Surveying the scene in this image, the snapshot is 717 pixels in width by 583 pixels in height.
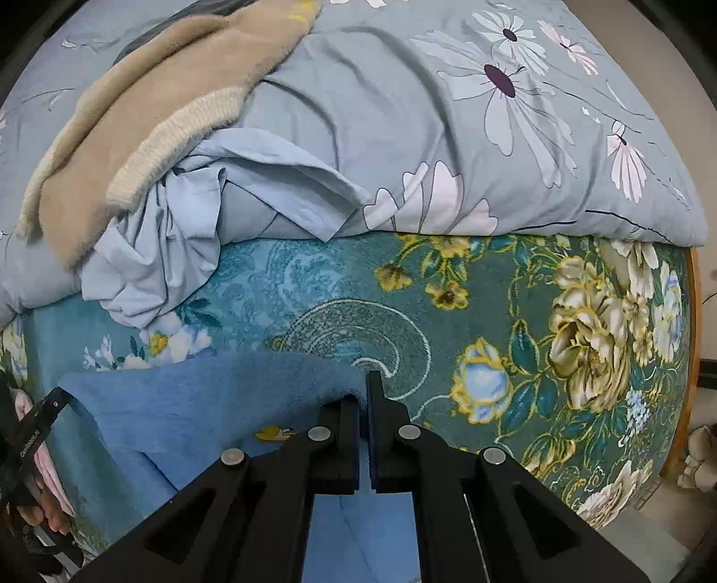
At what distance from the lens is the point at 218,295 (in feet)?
0.787

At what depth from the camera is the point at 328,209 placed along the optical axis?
0.689 ft

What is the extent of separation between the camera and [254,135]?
182 millimetres

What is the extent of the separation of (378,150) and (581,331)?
309mm

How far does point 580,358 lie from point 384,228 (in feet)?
0.944

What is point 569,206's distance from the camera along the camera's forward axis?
21.2cm

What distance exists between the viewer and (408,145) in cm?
20.0

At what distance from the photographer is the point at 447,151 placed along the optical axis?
0.662 ft

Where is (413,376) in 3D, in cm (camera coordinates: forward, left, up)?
(24.6, -5.3, -6.4)

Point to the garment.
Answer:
(202, 404)

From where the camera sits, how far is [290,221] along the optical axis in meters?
0.218

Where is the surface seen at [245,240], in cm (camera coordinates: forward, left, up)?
(23.9, 10.4, 6.3)

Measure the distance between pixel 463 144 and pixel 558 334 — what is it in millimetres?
228

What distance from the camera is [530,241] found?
25.1cm

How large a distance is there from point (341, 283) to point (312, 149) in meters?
0.119

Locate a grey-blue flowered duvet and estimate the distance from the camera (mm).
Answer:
(493, 135), 195 mm
